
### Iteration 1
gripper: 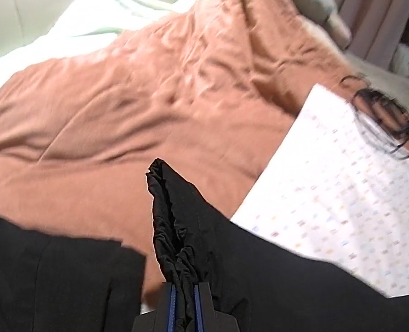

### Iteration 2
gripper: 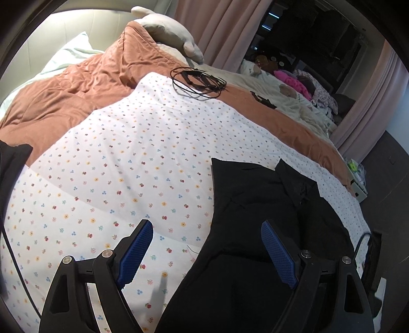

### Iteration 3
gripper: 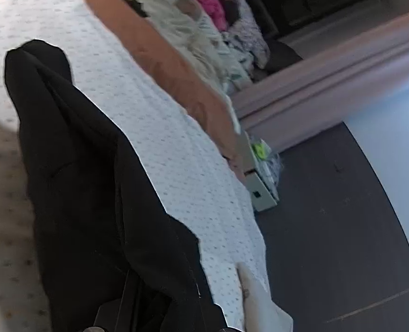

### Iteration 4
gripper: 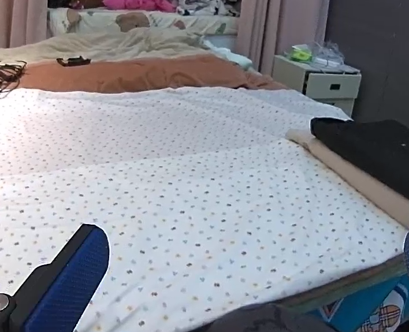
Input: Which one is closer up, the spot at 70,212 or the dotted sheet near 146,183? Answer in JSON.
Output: {"estimate": "spot at 70,212"}
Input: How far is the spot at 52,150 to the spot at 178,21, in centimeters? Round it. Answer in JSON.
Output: {"estimate_cm": 151}
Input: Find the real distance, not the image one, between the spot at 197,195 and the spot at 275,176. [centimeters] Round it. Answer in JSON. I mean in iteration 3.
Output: {"estimate_cm": 147}
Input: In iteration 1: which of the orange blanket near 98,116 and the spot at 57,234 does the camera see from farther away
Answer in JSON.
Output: {"estimate": "orange blanket near 98,116"}
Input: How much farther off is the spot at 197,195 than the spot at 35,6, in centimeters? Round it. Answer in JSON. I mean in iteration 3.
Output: {"estimate_cm": 26}
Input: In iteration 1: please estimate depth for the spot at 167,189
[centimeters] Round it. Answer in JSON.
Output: {"estimate_cm": 15}
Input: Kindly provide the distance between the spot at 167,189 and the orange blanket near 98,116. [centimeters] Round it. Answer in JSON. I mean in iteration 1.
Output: {"estimate_cm": 25}
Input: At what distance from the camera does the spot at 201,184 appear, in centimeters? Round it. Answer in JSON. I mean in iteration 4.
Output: {"estimate_cm": 68}
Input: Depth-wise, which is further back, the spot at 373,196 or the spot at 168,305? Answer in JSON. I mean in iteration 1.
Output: {"estimate": "spot at 373,196"}
